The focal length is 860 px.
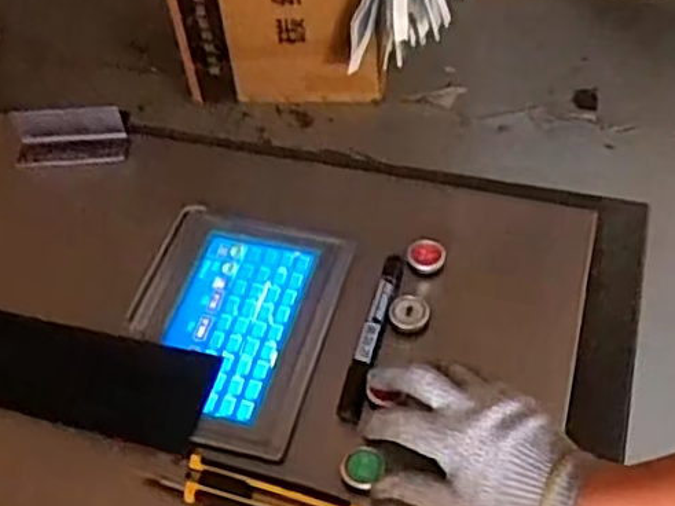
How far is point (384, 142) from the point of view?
1810 millimetres

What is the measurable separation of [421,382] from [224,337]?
6.34 inches

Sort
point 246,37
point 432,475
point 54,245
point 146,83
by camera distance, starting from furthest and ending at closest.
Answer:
point 146,83 → point 246,37 → point 54,245 → point 432,475

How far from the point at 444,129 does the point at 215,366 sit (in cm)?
131.8

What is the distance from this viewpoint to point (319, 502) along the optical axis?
20.52 inches

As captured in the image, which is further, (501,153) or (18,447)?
(501,153)

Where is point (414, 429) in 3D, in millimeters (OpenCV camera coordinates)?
(47, 107, 517)

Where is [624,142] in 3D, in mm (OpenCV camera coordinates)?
(571, -220, 1703)

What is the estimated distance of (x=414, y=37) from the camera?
1.65 m

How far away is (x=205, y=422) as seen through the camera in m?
0.57

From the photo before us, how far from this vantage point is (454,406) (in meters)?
0.51

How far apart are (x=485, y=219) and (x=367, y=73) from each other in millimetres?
1057

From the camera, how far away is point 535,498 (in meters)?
0.49

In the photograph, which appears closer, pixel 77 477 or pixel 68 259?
pixel 77 477

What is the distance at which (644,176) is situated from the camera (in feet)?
5.55

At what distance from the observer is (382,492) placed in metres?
0.53

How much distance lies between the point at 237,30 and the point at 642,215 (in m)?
1.11

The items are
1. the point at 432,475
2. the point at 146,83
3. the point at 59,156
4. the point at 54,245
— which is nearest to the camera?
the point at 432,475

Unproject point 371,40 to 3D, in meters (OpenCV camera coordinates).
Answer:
(0.066, -0.406, 1.638)

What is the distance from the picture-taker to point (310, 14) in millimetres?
1599

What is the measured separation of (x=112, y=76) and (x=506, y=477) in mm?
1584

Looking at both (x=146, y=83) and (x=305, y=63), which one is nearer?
(x=305, y=63)

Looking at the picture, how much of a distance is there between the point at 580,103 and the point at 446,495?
137.9 cm
